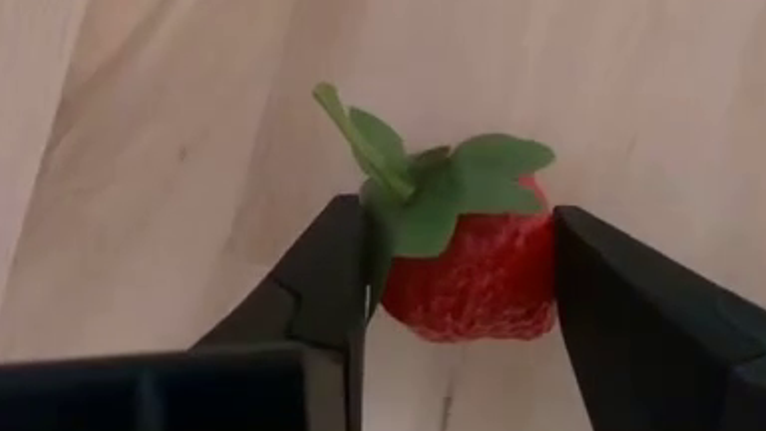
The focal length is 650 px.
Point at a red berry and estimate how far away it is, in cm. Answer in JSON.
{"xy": [471, 294], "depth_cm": 9.5}
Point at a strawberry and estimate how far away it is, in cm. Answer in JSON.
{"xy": [453, 198], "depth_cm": 9.6}
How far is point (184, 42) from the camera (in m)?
0.142
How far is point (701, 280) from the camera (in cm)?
7.8
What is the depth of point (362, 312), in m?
0.069
